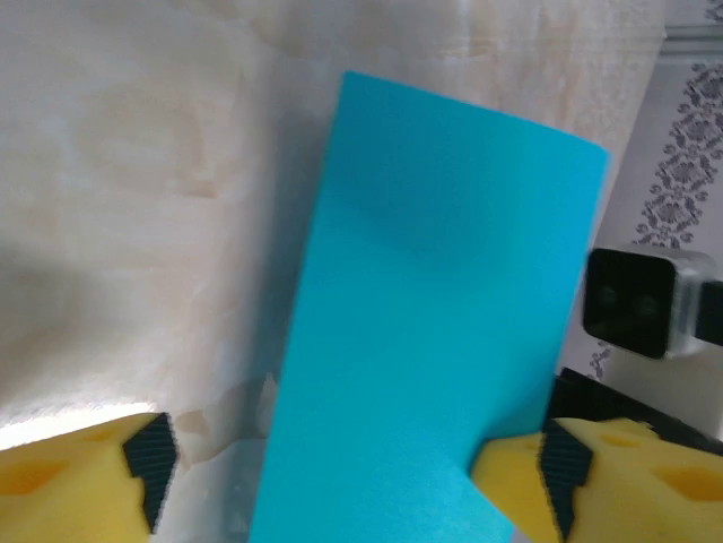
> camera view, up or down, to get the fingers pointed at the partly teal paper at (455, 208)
up
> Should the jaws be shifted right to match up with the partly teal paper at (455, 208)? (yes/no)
yes
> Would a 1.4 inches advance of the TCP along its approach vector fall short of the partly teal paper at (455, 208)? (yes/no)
yes
